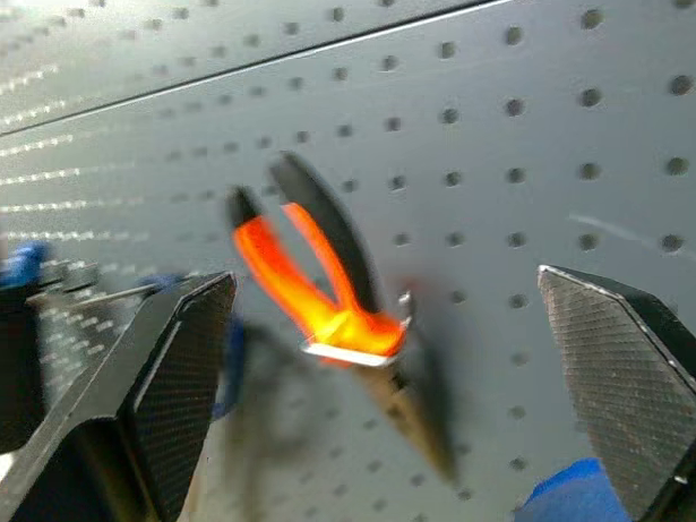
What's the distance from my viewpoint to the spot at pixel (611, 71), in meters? Roughly 0.153 m.
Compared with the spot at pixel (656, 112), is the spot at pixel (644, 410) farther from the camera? Nope.
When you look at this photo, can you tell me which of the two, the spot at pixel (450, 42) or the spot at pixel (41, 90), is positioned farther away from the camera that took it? The spot at pixel (41, 90).
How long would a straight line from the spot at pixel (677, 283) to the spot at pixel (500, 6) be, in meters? Roughly 0.120 m.
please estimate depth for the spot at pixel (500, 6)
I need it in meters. Roughly 0.165 m.
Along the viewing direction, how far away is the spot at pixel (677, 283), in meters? Roughly 0.158 m.
